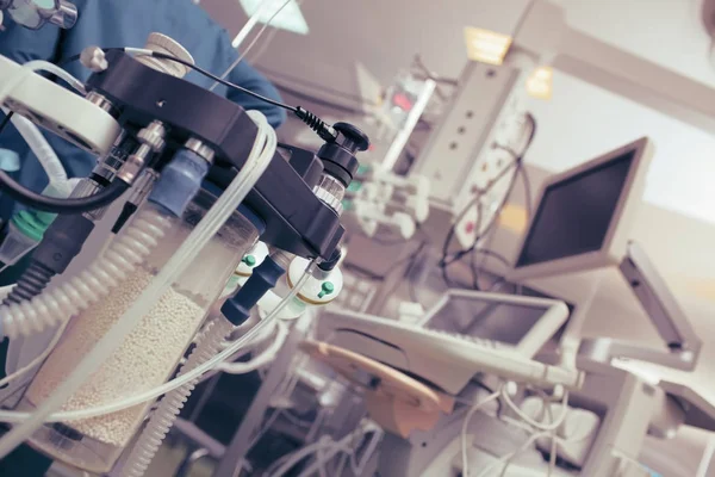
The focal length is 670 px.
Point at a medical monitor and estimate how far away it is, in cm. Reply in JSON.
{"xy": [585, 215], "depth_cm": 133.8}
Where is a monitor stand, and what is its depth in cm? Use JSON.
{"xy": [657, 315], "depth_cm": 132.3}
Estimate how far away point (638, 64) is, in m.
1.59
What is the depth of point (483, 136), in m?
1.50
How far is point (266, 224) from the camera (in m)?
0.48
